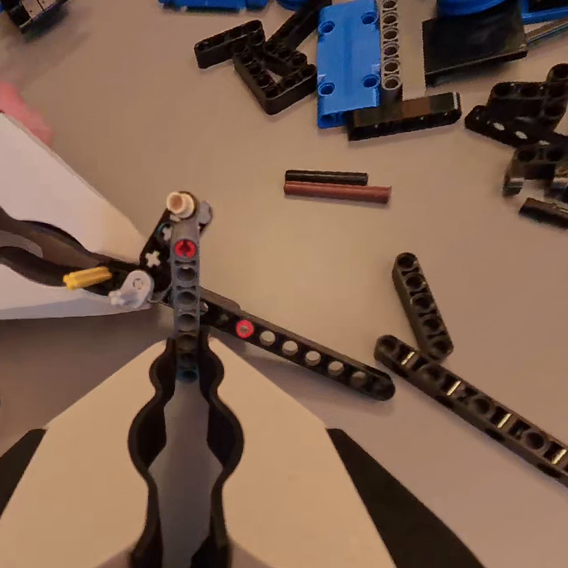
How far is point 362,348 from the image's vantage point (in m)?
0.17

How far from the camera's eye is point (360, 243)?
0.18 m

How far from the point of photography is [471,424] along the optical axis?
0.494ft

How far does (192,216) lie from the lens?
0.12m

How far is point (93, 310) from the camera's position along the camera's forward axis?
0.15 meters

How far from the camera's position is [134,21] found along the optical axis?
0.26 meters

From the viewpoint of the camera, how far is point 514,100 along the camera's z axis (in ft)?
0.65

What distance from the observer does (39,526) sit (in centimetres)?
5.9

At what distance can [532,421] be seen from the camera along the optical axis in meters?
0.15
